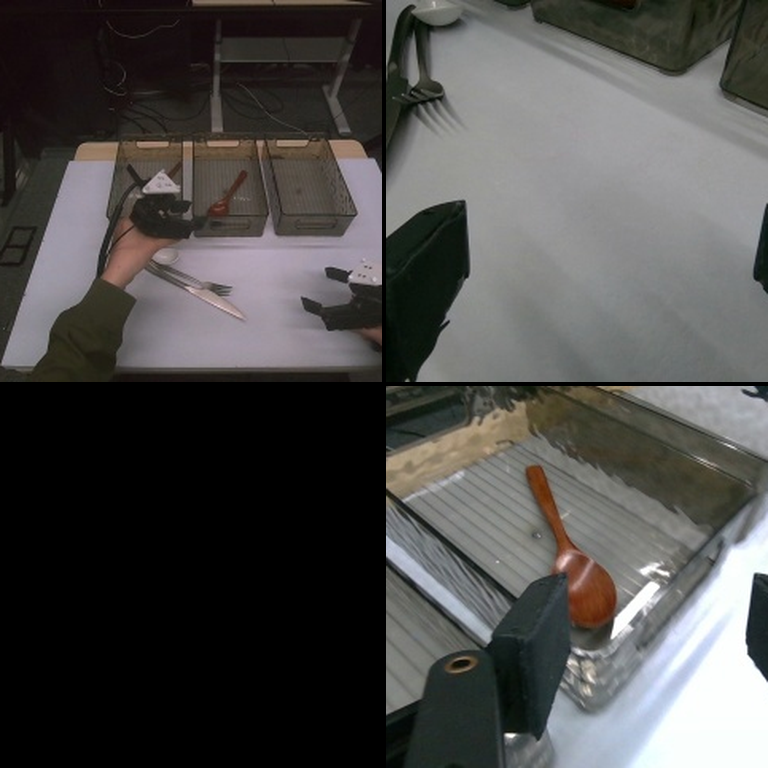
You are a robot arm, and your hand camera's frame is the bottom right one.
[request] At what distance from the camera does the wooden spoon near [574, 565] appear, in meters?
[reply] 0.229 meters.
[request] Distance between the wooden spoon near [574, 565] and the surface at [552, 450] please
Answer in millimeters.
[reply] 148 millimeters.
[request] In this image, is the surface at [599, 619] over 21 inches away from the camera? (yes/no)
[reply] No.
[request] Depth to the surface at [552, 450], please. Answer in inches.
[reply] 12.8 inches.
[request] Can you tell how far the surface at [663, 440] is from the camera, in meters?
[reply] 0.232 meters.
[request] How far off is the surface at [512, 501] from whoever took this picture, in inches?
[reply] 12.1 inches.
